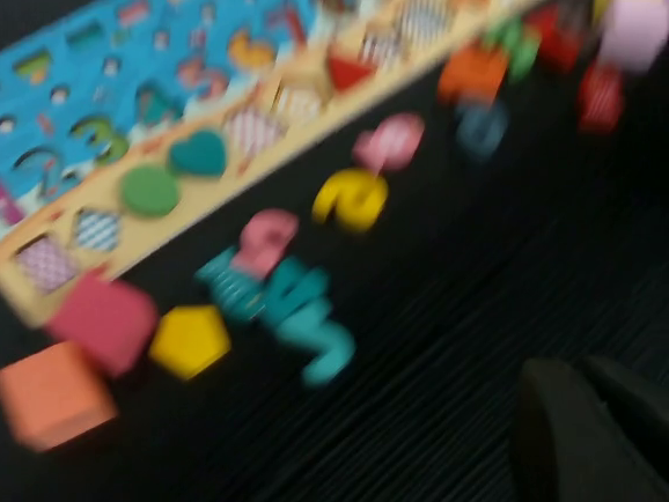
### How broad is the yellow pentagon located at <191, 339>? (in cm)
3.9 centimetres.

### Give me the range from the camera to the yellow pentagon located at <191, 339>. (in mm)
364 millimetres.

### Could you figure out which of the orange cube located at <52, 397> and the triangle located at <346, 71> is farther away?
The triangle.

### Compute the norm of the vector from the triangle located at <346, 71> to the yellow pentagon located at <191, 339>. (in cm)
20.2 centimetres.

